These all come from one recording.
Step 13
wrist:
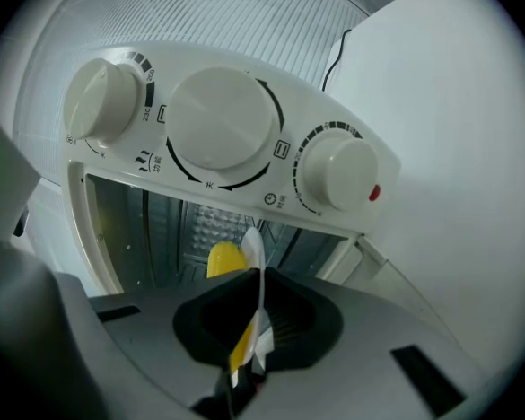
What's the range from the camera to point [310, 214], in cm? 7.8 centimeters.
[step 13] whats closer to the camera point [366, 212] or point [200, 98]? Point [200, 98].
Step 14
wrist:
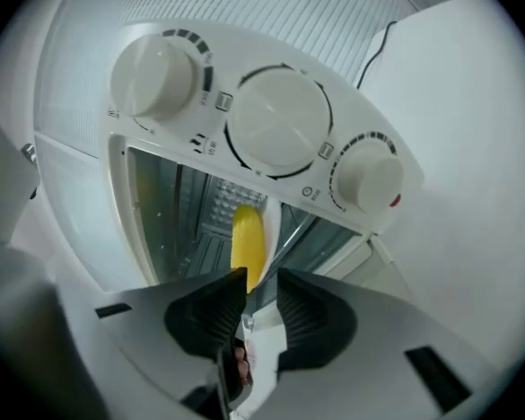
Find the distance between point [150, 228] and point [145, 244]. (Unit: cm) 2.2 centimeters.
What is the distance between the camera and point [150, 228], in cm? 14.5 centimeters.
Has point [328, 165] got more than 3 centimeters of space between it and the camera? Yes.
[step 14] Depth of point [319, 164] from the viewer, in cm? 6.8 centimeters.
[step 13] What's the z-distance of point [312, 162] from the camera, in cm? 6.1 centimeters.
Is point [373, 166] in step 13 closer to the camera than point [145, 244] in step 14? Yes.
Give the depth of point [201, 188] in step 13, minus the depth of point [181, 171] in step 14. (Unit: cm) -8.3 centimeters.
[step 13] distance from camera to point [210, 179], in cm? 5.9 centimeters.
